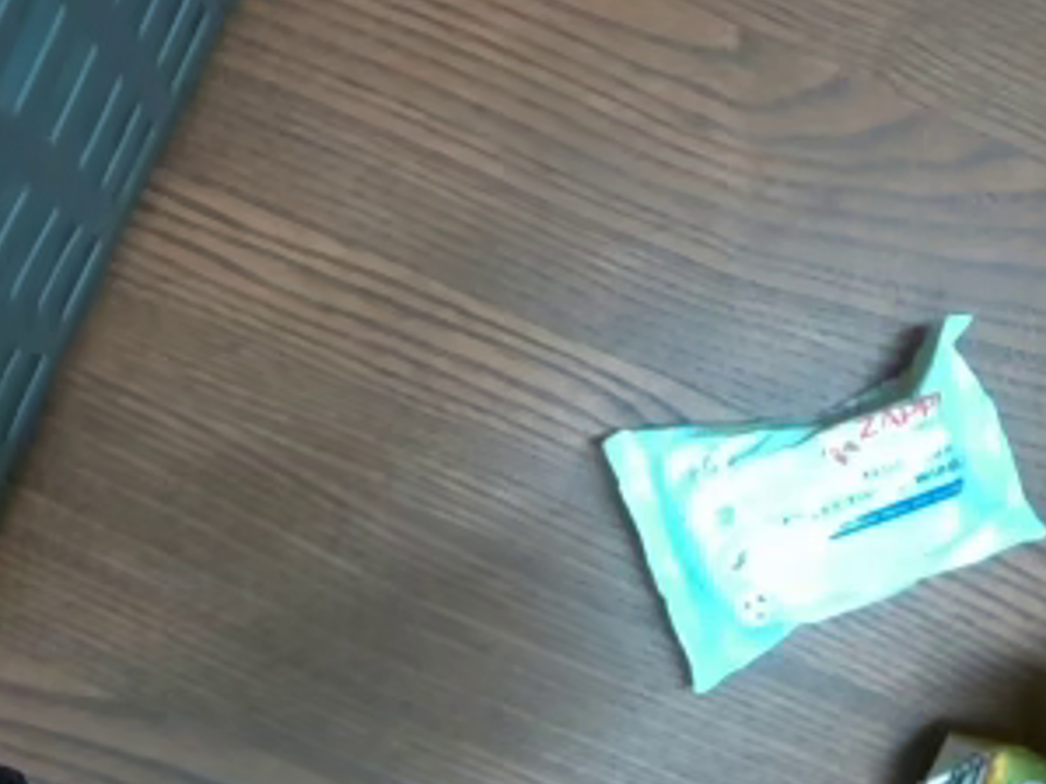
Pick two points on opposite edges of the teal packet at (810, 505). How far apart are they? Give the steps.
Physical size ≈ 12.3 cm
Edges: (651, 566), (1001, 432)
Size in the image = √((1001 - 651)² + (566 - 432)²) = 375 px
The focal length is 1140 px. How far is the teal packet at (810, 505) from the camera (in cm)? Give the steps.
Distance = focal length · physical size / size in the image = 1140 · 12.3 / 375 = 37.4 cm
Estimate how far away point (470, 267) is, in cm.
37.4
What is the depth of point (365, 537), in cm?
36.7
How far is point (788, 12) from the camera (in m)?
0.389
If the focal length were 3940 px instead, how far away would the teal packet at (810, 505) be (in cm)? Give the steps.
Distance = focal length · physical size / size in the image = 3940 · 12.3 / 375 = 129.2 cm
